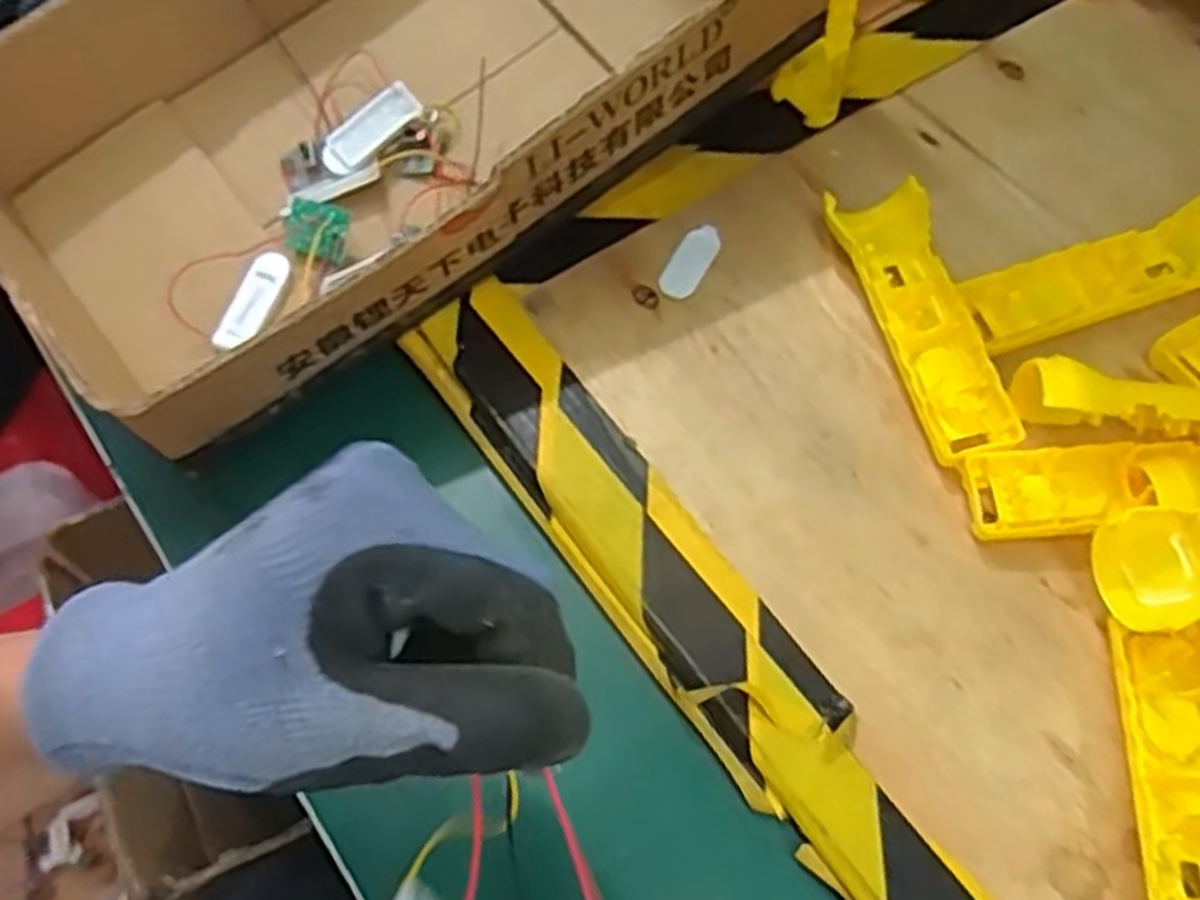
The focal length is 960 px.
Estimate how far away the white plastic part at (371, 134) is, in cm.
50.9
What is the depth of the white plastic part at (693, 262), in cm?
51.2
